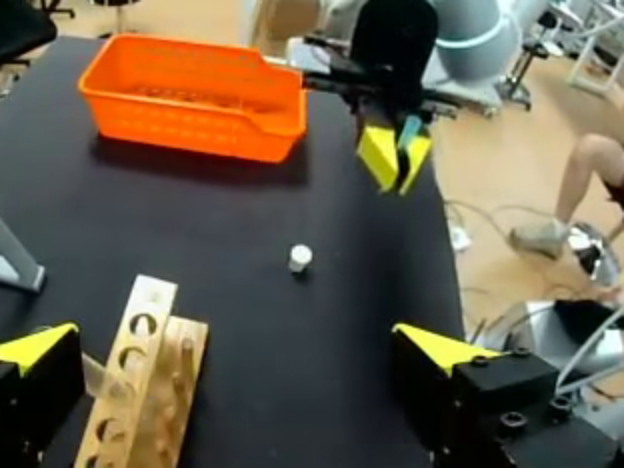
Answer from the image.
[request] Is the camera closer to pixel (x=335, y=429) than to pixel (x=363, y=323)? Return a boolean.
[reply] True
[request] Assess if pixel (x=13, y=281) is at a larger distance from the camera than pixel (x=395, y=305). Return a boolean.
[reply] False
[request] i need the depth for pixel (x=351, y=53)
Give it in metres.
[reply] Roughly 0.322 meters.
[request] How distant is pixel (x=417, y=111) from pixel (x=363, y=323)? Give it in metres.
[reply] Roughly 0.237 meters.
